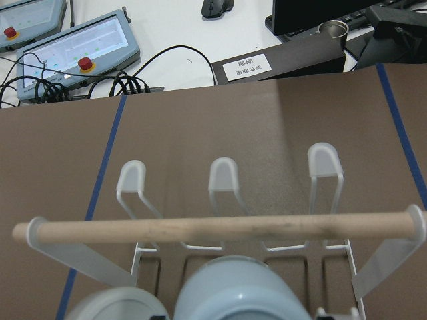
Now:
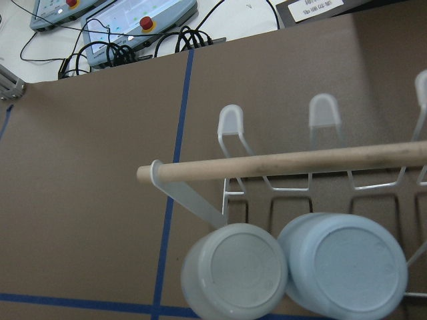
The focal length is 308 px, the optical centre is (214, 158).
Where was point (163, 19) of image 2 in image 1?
[104, 62]
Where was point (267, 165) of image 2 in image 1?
[154, 231]
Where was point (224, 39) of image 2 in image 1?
[162, 88]
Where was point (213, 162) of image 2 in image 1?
[100, 224]
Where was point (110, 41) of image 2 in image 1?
[43, 77]
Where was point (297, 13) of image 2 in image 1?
[230, 73]
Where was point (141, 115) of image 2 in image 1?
[61, 157]
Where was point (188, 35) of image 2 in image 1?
[125, 80]
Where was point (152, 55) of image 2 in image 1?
[86, 96]
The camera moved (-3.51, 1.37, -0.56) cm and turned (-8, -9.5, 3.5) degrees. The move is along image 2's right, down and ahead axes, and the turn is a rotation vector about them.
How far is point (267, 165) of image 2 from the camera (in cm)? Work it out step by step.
In image 1: (154, 231)
Lens distortion: small
Corrected for the turn = (154, 231) rotated by (8, 9.5, -3.5) degrees = (210, 188)
Disparity in x = 210 − 267 = -57 px
Pixels from centre = 210 − 214 = -4 px
Depth = (focal length × move right − pixels from centre × move ahead) ÷ disparity = (308 × (-3.51) − (-4) × (-0.56)) ÷ (-57) = (-1081.08 − 2.24) ÷ (-57) = -1083.32 ÷ (-57) = 19.0 cm
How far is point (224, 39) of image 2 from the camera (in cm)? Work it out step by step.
In image 1: (162, 88)
Lens distortion: small
Corrected for the turn = (162, 88) rotated by (8, 9.5, -3.5) degrees = (207, 44)
Disparity in x = 207 − 224 = -17 px
Pixels from centre = 207 − 214 = -7 px
Depth = (focal length × move right − pixels from centre × move ahead) ÷ disparity = (308 × (-3.51) − (-7) × (-0.56)) ÷ (-17) = (-1081.08 − 3.92) ÷ (-17) = -1085 ÷ (-17) = 63.8 cm
